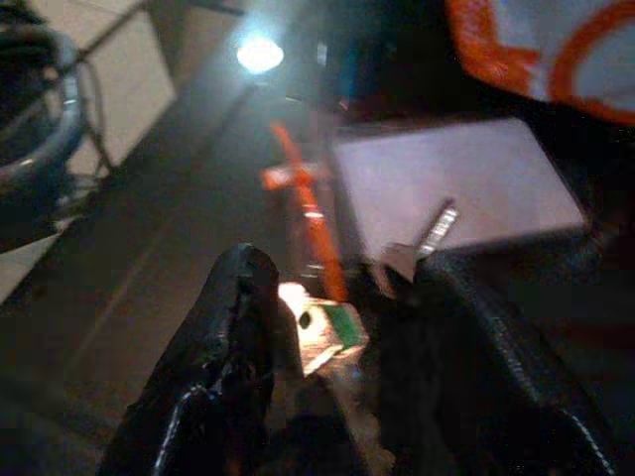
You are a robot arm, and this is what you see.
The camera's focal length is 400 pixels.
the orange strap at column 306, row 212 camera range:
0.129m.
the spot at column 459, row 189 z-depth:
0.138m.
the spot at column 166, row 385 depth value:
0.060m.
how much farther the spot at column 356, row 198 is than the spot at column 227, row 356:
0.068m.
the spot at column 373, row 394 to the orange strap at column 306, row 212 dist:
0.058m.
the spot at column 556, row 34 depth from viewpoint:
0.127m.
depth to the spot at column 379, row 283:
0.121m.
